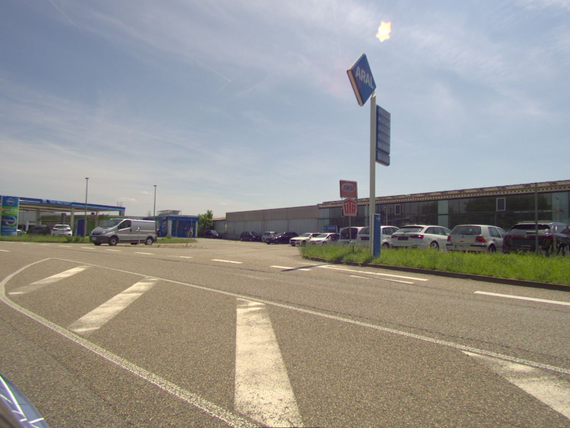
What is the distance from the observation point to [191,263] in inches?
465

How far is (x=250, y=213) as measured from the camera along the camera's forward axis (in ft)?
184

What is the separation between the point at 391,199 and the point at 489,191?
903cm

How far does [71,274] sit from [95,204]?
197ft

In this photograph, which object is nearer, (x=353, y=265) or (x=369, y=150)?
(x=353, y=265)

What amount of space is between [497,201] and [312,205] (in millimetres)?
21596

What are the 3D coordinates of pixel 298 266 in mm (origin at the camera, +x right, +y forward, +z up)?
(397, 10503, -1500)

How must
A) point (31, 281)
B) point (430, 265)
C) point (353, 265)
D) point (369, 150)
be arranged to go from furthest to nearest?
1. point (369, 150)
2. point (353, 265)
3. point (430, 265)
4. point (31, 281)

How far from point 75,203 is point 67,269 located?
5711 cm

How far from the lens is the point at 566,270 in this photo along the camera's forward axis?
25.7 ft

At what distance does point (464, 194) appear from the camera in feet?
94.5

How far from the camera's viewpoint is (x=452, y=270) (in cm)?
894

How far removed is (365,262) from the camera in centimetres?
1118

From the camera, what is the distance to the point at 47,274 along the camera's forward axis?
30.7ft

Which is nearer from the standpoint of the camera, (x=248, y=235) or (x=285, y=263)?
(x=285, y=263)

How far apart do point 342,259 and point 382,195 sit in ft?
84.9

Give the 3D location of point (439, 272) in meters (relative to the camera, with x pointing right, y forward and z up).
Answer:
(3.98, 9.11, -1.46)

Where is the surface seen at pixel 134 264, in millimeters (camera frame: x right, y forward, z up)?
(-4784, 11397, -1573)

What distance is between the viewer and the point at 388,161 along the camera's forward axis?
15.5 metres

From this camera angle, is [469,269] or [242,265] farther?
[242,265]

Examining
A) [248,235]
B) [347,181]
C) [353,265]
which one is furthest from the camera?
[248,235]

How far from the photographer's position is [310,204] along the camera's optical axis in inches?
1751

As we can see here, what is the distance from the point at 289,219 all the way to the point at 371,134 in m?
33.9
